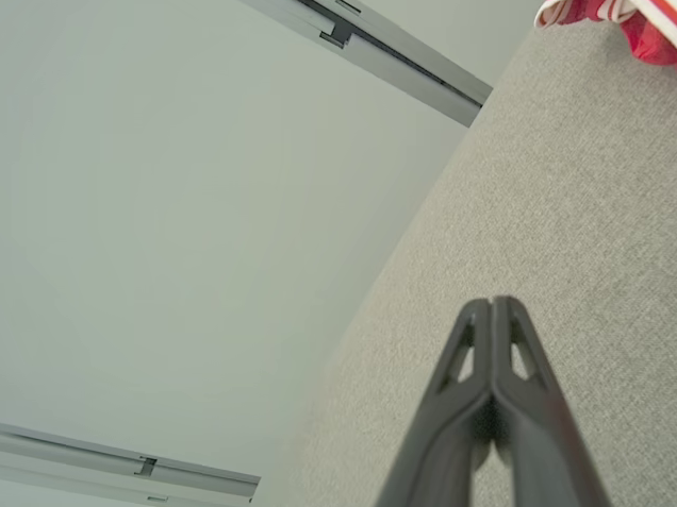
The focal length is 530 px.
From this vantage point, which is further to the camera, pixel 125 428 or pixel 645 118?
pixel 125 428

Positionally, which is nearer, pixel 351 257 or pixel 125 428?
pixel 351 257

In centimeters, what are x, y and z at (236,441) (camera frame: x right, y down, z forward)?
(-22.3, 42.4, 125.0)

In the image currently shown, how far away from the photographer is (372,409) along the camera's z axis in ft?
1.336

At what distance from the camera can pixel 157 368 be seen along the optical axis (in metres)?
1.144

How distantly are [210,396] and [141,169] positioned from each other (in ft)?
1.651

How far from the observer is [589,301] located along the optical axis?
211 millimetres

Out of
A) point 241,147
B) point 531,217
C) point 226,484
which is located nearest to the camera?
point 531,217

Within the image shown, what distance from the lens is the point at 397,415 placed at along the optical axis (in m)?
0.355

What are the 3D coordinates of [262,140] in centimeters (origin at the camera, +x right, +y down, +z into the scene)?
(-11.5, -17.8, 88.6)

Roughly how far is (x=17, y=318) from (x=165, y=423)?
0.346 metres

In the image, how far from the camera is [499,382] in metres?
0.076

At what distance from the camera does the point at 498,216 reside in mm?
322

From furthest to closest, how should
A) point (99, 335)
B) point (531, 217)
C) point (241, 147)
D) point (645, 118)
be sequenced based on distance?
point (99, 335) > point (241, 147) > point (531, 217) > point (645, 118)

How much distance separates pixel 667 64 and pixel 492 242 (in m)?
0.146

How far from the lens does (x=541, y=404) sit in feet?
0.229

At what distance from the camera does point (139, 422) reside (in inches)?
48.20

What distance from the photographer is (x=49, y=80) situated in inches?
34.17

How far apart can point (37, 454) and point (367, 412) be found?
1129 mm

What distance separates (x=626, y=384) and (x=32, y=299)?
3.610 ft

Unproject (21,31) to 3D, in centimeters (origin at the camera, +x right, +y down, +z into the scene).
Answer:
(-42.5, -30.5, 83.4)

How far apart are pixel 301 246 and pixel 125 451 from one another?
0.667m
